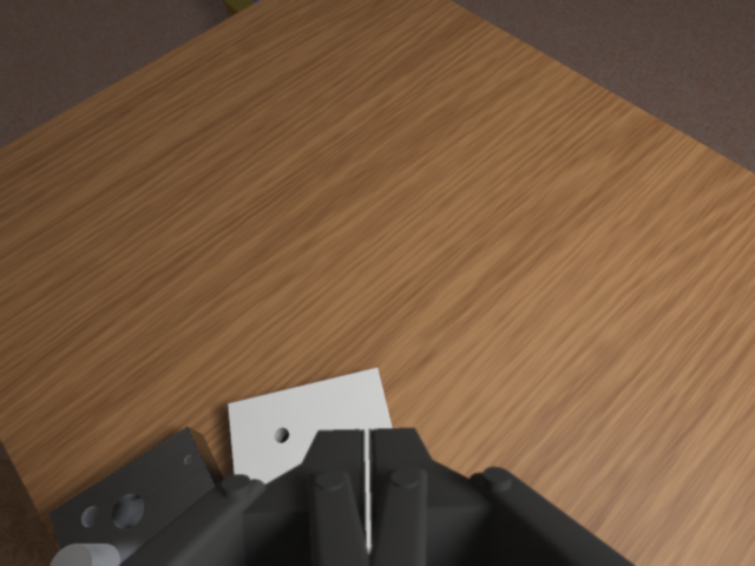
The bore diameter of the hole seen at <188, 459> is 8 millimeters.
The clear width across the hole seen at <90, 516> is 16 millimeters.
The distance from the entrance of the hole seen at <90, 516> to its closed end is 6 millimeters.
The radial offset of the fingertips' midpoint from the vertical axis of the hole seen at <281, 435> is 125 millimeters.
